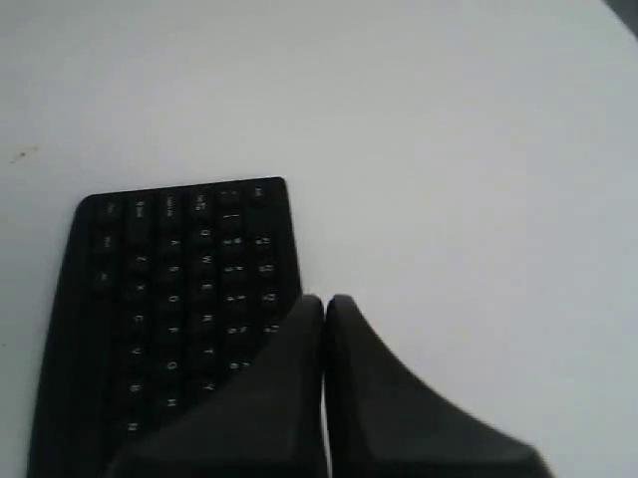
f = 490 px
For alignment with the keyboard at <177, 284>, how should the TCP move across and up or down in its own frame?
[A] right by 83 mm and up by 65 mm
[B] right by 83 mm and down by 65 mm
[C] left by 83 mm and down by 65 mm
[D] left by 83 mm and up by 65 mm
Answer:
C
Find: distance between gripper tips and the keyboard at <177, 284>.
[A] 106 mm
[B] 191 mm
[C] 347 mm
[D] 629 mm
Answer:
B
